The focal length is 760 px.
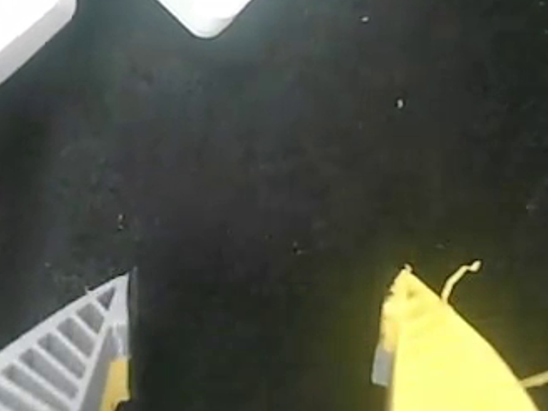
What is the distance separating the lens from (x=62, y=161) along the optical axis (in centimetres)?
13.6

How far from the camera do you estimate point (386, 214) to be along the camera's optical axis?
15.1 centimetres

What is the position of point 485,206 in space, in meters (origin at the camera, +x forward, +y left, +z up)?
(0.156, -0.042, 0.000)

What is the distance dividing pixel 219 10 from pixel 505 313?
8.4 centimetres

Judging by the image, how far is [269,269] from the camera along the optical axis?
14.6cm

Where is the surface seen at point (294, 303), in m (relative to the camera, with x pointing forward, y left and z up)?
(0.147, -0.004, -0.019)

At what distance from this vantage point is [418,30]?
0.496 feet

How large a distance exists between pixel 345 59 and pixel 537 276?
0.059 m

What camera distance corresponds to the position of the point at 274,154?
0.476 ft

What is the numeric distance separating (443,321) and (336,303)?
34mm

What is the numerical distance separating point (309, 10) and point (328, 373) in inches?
2.75

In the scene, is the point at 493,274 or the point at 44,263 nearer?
the point at 44,263

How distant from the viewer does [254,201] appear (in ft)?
0.474

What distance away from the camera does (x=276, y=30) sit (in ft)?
0.474

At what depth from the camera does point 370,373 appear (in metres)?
0.151

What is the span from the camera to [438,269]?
0.504 ft

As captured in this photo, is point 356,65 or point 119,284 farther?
point 356,65

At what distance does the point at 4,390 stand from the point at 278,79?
7.7 cm

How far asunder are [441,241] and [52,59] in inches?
3.25

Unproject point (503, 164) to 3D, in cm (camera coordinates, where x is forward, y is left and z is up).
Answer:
(15.6, -4.6, 0.8)
